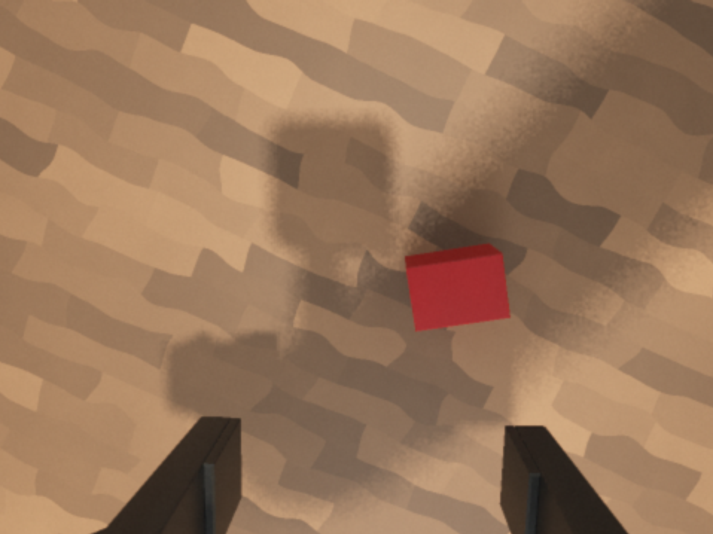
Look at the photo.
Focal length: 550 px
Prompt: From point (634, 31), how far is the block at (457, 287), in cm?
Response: approx 12.6 cm

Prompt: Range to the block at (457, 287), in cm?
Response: 20.7 cm, roughly.

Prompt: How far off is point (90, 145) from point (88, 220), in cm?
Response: About 3.3 cm apart.

